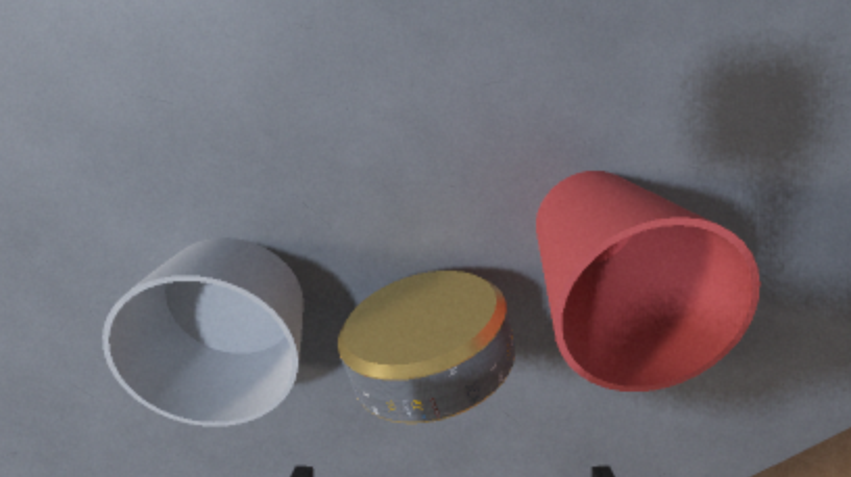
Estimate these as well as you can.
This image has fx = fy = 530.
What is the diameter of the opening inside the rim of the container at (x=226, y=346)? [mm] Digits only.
84

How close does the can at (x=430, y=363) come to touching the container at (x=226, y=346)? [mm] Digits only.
19

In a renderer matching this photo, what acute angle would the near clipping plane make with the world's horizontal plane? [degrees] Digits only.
25

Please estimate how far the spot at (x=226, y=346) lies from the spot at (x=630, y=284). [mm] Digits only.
230

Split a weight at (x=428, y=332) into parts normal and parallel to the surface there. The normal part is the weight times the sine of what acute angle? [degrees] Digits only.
0

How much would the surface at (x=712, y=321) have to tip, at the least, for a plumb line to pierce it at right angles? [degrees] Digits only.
82

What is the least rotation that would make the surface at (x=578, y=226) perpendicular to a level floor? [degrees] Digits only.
8

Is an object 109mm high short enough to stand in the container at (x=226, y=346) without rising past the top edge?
No

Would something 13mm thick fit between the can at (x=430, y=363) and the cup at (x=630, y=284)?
Yes

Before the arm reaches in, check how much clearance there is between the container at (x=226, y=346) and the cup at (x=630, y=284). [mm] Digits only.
121

